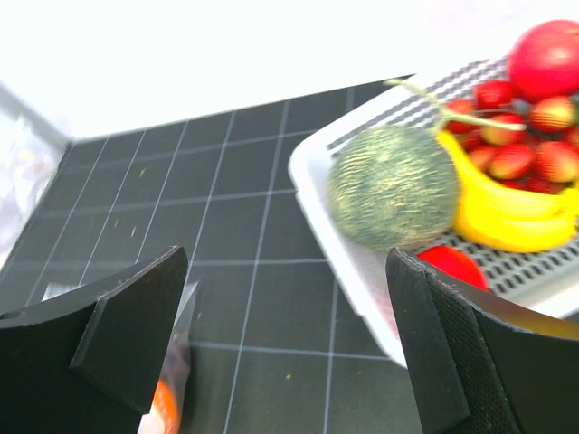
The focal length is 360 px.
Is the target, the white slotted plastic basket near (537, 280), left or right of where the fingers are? right
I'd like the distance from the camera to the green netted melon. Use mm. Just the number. 280
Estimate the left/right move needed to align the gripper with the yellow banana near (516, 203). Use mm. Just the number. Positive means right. +199
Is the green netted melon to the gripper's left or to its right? right
